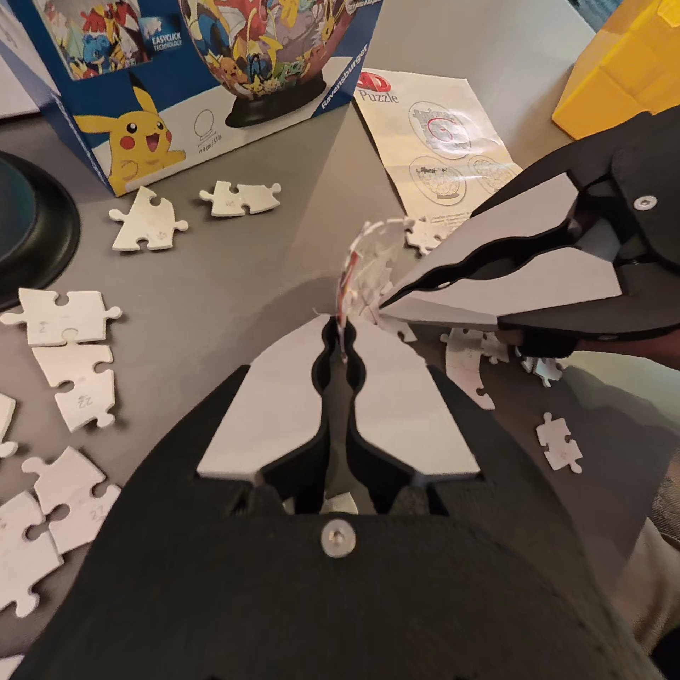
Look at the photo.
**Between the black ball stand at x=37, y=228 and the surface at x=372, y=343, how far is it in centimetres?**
15.6

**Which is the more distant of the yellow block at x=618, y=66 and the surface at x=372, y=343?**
yellow block at x=618, y=66

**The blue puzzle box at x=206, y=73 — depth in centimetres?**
13.5

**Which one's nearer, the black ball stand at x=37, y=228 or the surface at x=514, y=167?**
black ball stand at x=37, y=228

